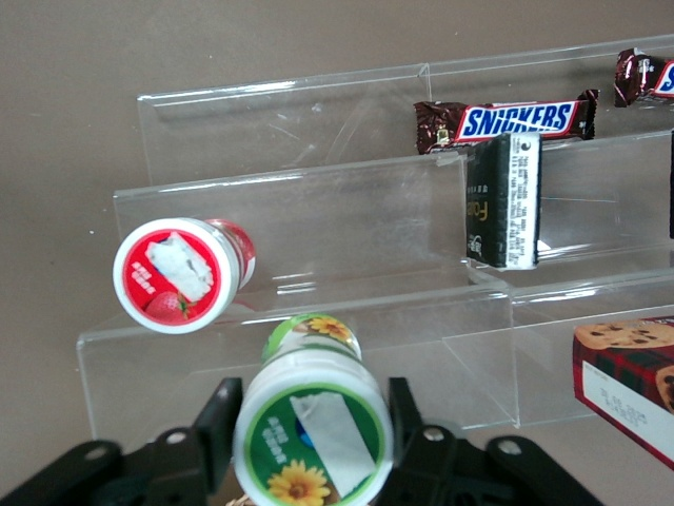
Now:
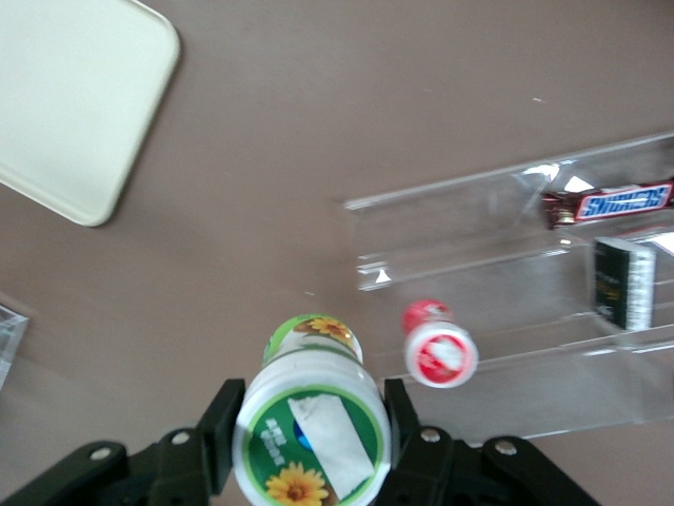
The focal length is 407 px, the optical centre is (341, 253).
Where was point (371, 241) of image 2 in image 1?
[184, 160]
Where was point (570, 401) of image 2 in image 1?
[410, 381]
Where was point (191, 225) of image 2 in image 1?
out of view
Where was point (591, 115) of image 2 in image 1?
[485, 21]
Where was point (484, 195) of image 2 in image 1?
[344, 110]
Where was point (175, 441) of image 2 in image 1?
on the gripper
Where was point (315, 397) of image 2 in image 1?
moved
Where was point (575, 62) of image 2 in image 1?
out of view
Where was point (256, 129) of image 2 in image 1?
out of view
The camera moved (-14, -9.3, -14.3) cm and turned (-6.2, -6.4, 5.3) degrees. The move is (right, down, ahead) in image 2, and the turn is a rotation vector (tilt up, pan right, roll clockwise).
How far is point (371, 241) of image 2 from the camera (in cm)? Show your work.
Same point in image 1: (184, 160)
Lens distortion: small
Corrected for the turn = (184, 160) rotated by (6.2, 6.4, -5.3) degrees = (221, 130)
Shift in x = 221 − 371 = -150 px
Pixels from centre = 221 − 341 = -120 px
Depth = (focal length × move right − pixels from centre × move ahead) ÷ shift = (407 × (-14) − (-120) × (-14.3)) ÷ (-150) = (-5698 − 1716) ÷ (-150) = -7414 ÷ (-150) = 49.4 cm
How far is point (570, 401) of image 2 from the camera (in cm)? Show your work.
Same point in image 1: (410, 381)
Lens distortion: small
Corrected for the turn = (410, 381) rotated by (6.2, 6.4, -5.3) degrees = (465, 328)
Shift in x = 465 − 570 = -105 px
Pixels from centre = 465 − 341 = 124 px
Depth = (focal length × move right − pixels from centre × move ahead) ÷ shift = (407 × (-14) − 124 × (-14.3)) ÷ (-105) = (-5698 − (-1773.2)) ÷ (-105) = -3924.8 ÷ (-105) = 37.4 cm
